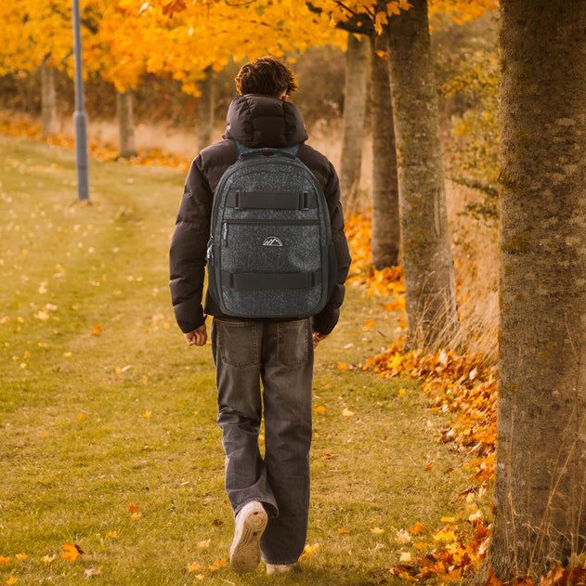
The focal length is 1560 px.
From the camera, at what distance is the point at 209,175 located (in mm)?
6030

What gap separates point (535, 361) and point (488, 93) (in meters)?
11.2

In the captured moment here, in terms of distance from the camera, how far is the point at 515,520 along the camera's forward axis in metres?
5.81

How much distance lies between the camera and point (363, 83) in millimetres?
24938

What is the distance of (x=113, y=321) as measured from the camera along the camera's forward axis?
1658 centimetres

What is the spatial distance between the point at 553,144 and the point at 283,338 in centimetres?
138

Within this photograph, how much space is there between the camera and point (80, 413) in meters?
11.3

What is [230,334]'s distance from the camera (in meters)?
6.09

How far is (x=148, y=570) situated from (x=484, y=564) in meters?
1.61

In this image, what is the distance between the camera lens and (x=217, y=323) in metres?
6.18

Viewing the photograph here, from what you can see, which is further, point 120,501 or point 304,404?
point 120,501

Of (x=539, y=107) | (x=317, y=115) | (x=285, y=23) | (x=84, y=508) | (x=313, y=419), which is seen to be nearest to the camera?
(x=539, y=107)

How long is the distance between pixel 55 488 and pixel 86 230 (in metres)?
18.3

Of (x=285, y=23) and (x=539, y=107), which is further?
(x=285, y=23)

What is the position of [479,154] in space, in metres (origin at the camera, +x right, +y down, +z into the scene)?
(1.92, -1.42, 16.02)

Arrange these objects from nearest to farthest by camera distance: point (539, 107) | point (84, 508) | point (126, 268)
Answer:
point (539, 107) → point (84, 508) → point (126, 268)

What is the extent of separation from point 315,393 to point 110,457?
8.16 ft

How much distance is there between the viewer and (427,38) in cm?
1156

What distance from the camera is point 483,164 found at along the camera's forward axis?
15974 millimetres

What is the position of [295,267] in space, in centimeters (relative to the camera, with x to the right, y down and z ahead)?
(1, -9, 589)

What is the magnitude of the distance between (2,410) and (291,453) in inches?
219

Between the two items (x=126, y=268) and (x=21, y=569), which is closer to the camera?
(x=21, y=569)

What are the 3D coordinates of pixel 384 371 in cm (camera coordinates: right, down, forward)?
(73, 63, 1255)
